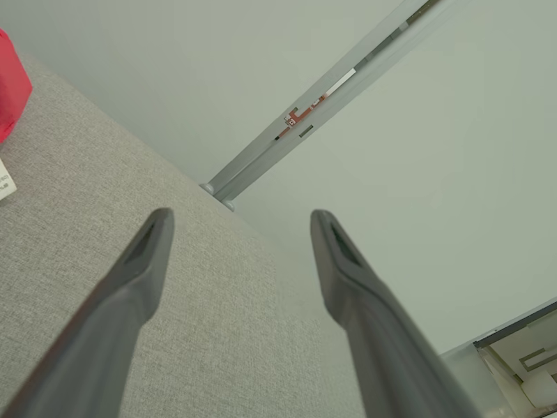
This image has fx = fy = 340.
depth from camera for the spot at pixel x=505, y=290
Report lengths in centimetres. 109.4cm
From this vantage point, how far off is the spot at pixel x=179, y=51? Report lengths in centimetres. 61.1cm
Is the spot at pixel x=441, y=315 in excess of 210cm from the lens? no
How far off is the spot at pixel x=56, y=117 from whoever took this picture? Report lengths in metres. 0.297m
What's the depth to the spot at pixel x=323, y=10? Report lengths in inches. 24.0in
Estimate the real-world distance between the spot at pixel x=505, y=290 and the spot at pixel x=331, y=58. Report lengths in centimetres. 89.0cm
